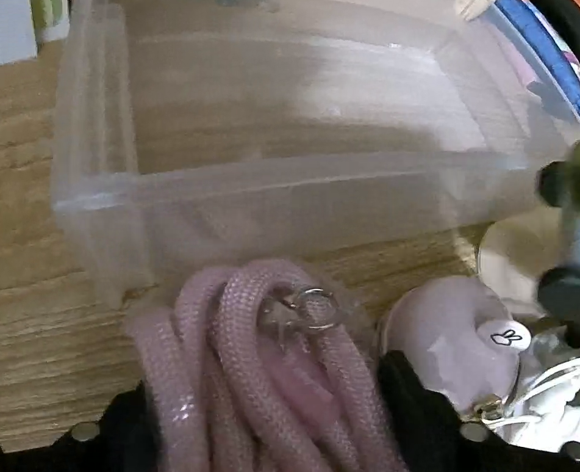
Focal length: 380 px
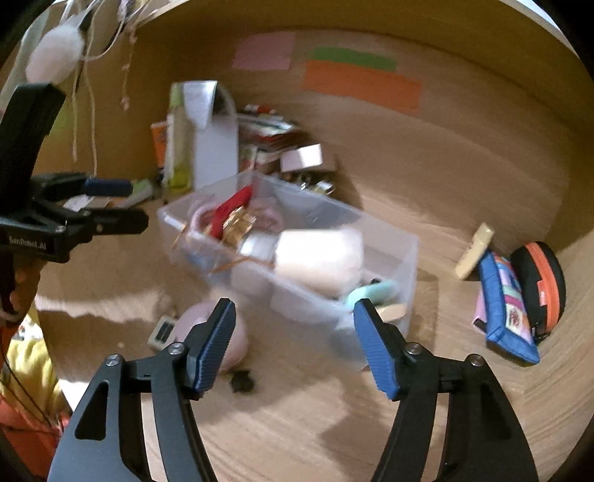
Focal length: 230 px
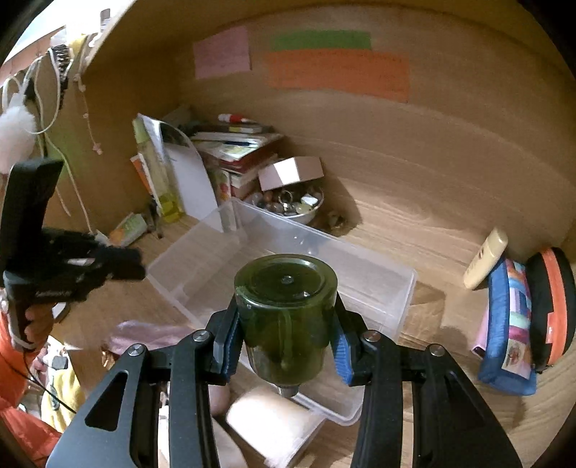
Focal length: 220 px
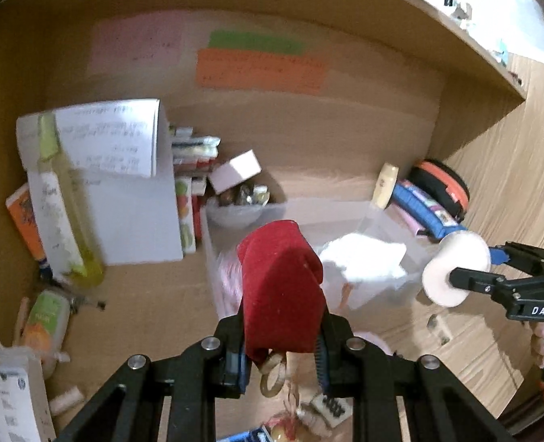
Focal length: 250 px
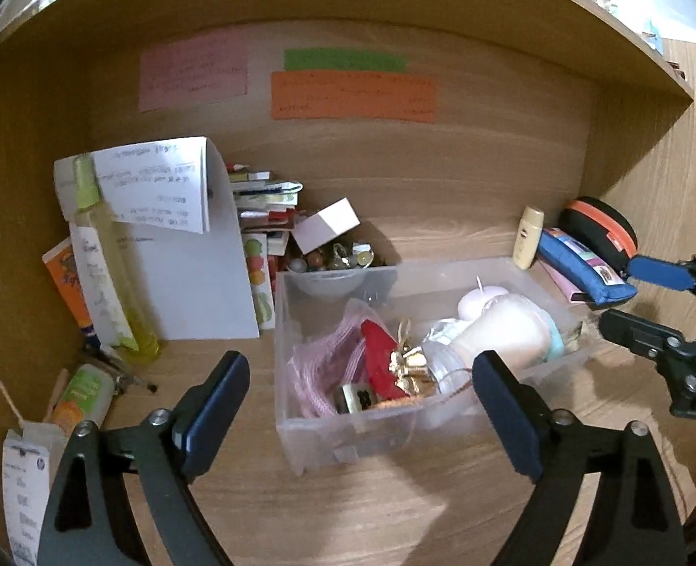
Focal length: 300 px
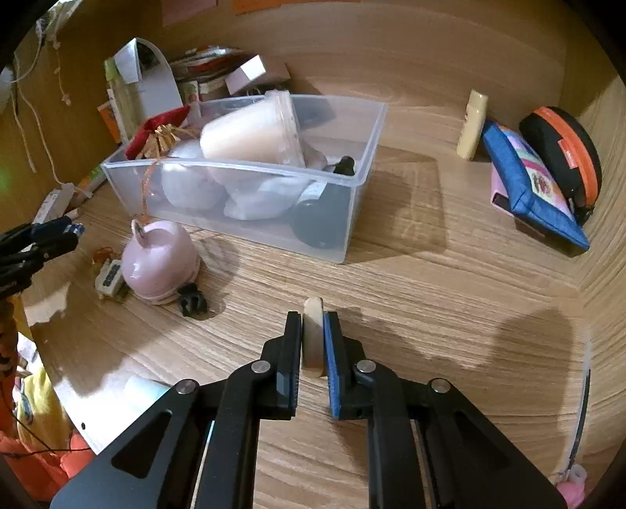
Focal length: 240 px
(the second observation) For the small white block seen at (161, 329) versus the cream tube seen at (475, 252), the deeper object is the cream tube.
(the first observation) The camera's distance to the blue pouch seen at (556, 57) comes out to 0.273m.
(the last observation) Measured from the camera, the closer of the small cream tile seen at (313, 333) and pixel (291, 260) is the small cream tile seen at (313, 333).
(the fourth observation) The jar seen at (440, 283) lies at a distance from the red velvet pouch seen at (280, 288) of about 0.178m.
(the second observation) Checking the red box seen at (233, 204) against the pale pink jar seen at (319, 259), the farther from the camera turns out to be the red box.
